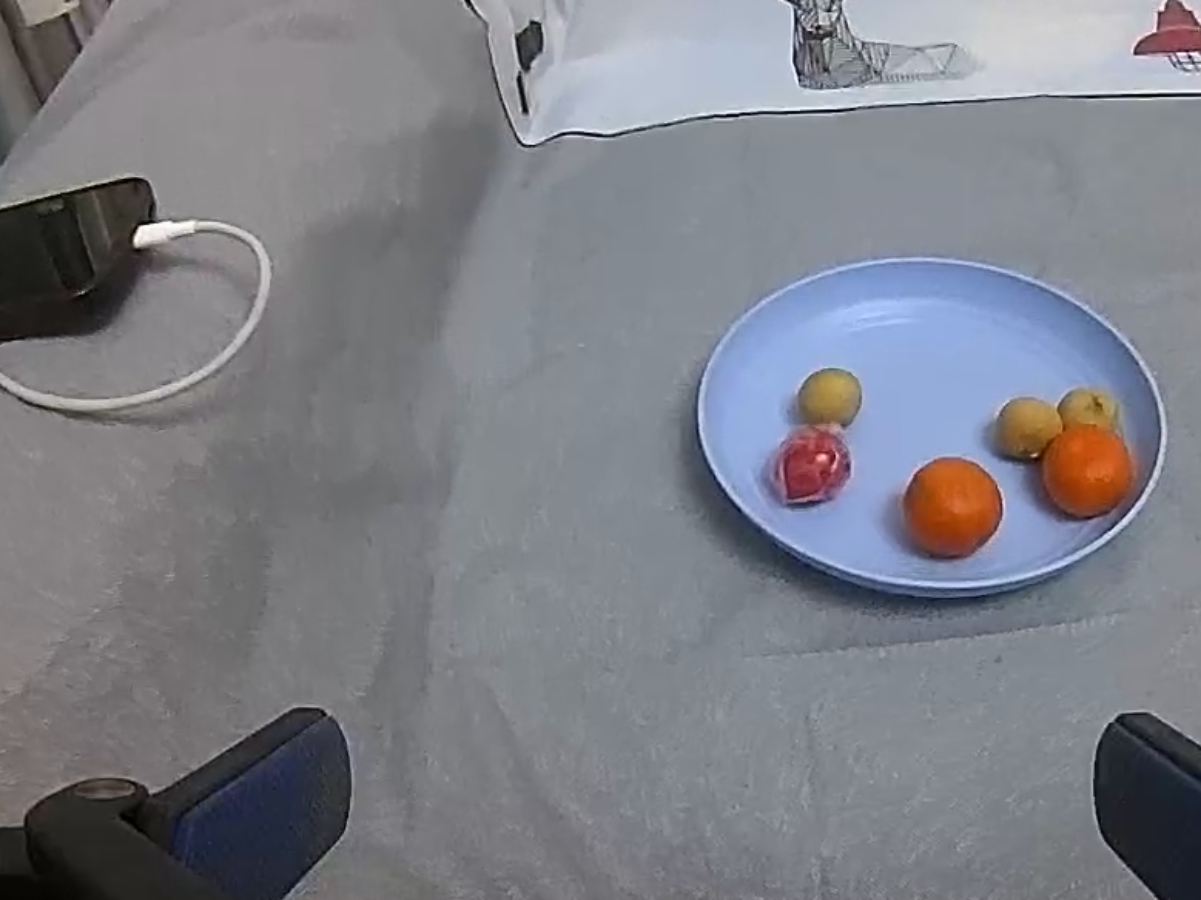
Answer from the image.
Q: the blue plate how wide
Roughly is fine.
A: 0.20 m
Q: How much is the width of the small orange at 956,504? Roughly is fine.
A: 0.04 m
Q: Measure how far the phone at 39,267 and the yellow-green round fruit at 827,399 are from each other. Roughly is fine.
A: 0.33 m
